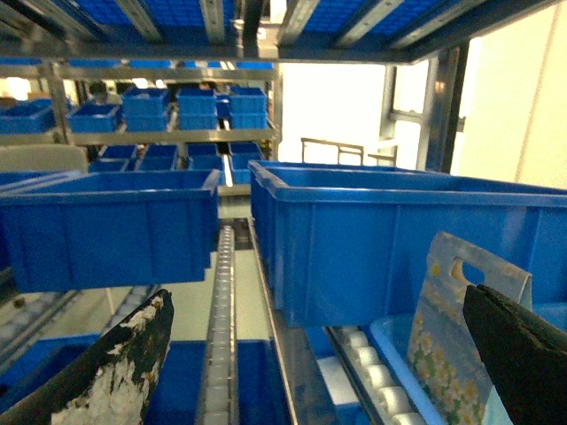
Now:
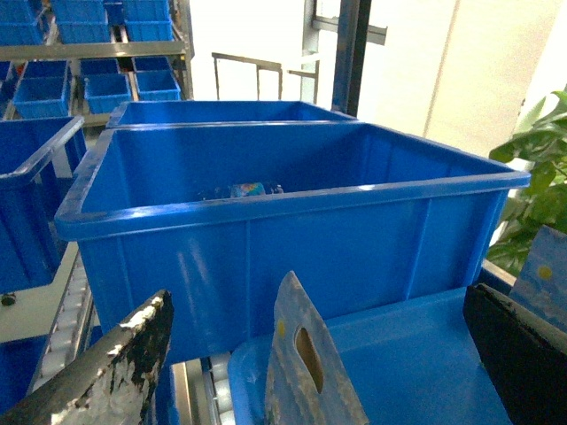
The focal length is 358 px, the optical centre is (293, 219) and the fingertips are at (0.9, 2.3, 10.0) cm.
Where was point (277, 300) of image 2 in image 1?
[428, 255]
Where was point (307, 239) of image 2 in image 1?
[439, 229]
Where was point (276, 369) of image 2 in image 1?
[426, 310]
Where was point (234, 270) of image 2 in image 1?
[383, 245]
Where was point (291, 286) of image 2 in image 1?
[443, 237]
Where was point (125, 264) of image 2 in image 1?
[313, 225]
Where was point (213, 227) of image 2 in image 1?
[374, 206]
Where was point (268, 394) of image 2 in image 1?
[415, 339]
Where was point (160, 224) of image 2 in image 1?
[342, 198]
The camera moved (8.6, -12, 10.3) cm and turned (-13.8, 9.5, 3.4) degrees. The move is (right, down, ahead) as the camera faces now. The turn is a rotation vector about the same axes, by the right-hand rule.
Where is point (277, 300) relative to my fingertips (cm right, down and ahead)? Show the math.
Same point in image 1: (428, 255)
Lens distortion: small
Without the rotation = (428, 255) rotated by (13.8, -9.5, -3.4) degrees = (363, 162)
Parallax in y = 162 − 300 = -138 px
Pixels from centre = 162 − 219 = -57 px
Depth = (focal length × move down − pixels from centre × move ahead) / parallax = (358 × (-12) − (-57) × 10.3) / (-138) = (-4296 − (-587.1)) / (-138) = -3708.9 / (-138) = 26.9 cm
Right of the camera = (x − centre x) × depth / focal length = (277 − 293) × 26.9 / 358 = -1.2 cm
Down from the camera = (y − centre y) × depth / focal length = (300 − 219) × 26.9 / 358 = 6.1 cm
Offset = (right, down, depth) − fingertips = (-1.2, 6.1, 26.9) − (0.9, 2.3, 10.0) = (-2.1, 3.8, 16.9) cm
Between the fingers? no
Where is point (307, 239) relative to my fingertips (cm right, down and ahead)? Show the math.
Same point in image 1: (439, 229)
Lens distortion: small
Without the rotation = (439, 229) rotated by (13.8, -9.5, -3.4) degrees = (374, 136)
Parallax in y = 136 − 239 = -103 px
Pixels from centre = 136 − 219 = -83 px
Depth = (focal length × move down − pixels from centre × move ahead) / parallax = (358 × (-12) − (-83) × 10.3) / (-103) = (-4296 − (-854.9)) / (-103) = -3441.1 / (-103) = 33.4 cm
Right of the camera = (x − centre x) × depth / focal length = (307 − 293) × 33.4 / 358 = 1.3 cm
Down from the camera = (y − centre y) × depth / focal length = (239 − 219) × 33.4 / 358 = 1.9 cm
Offset = (right, down, depth) − fingertips = (1.3, 1.9, 33.4) − (0.9, 2.3, 10.0) = (0.4, -0.4, 23.4) cm
Between the fingers? no
